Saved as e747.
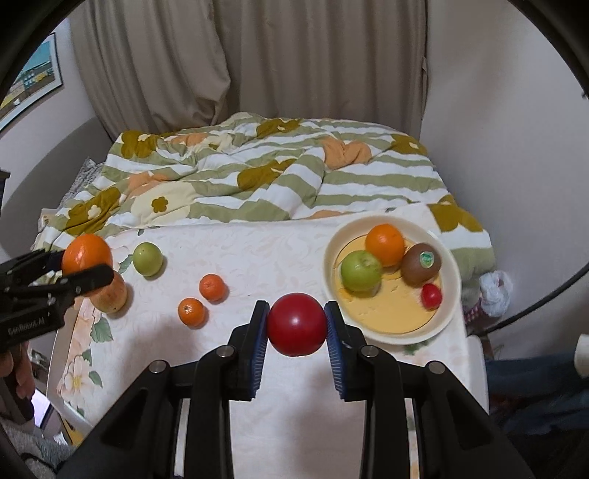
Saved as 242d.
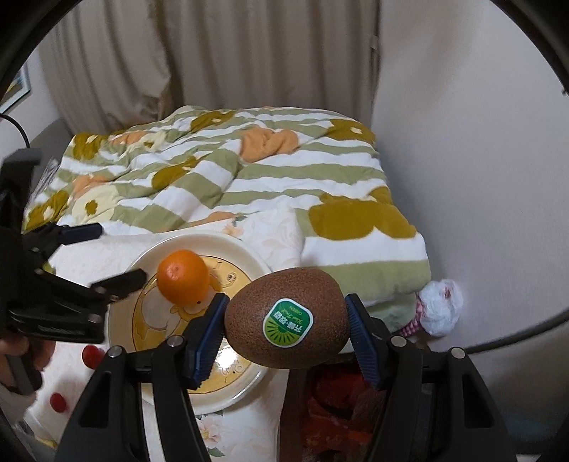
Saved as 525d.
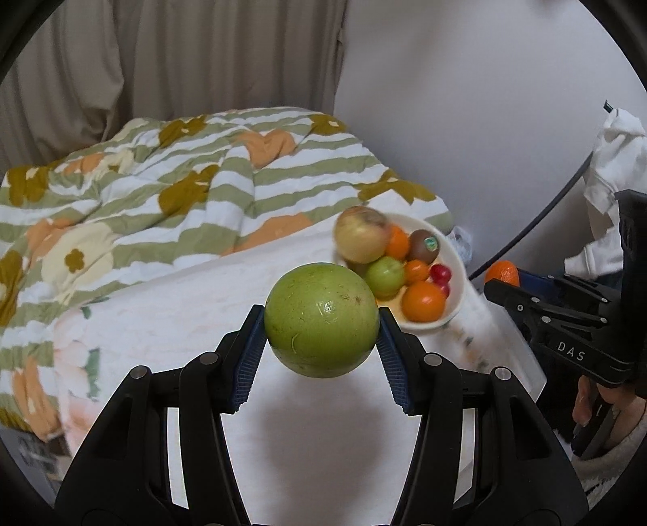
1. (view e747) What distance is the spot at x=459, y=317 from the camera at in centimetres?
23.5 centimeters
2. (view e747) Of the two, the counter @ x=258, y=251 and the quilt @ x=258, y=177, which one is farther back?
The quilt
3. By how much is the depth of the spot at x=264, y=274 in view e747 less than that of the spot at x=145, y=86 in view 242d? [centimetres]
47.3 centimeters
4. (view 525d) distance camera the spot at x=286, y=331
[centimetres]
8.9 centimeters
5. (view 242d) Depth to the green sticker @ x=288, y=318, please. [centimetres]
8.5 centimeters
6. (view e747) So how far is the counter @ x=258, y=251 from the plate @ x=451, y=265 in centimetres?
29.0 centimeters
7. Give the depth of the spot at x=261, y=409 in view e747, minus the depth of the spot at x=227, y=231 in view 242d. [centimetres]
-9.2 centimeters
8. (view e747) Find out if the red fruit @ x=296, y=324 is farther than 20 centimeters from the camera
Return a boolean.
False
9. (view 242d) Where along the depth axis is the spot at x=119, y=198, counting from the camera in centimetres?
61.1 centimeters
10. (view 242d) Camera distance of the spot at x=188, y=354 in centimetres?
6.6 centimeters
